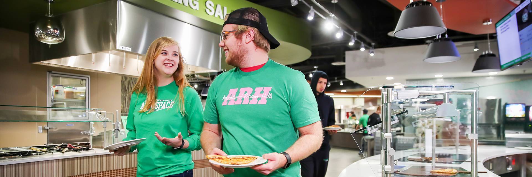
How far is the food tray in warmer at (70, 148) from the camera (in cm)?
353.5
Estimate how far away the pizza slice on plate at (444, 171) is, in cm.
244.3
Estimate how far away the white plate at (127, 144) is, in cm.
187.8
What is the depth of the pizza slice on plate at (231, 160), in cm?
134.8
